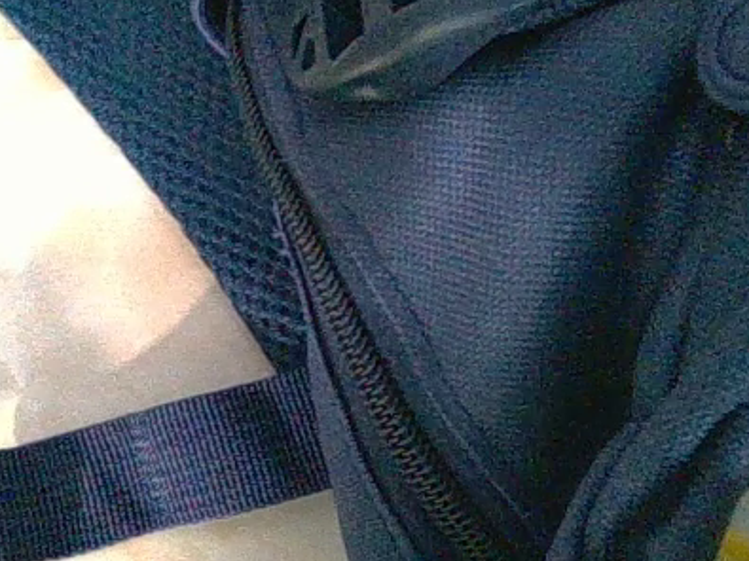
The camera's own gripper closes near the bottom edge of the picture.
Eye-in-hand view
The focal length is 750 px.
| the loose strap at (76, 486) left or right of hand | left |
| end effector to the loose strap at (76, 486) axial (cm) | 4.6 |
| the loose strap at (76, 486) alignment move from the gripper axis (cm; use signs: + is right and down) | -4.4, 3.0 |
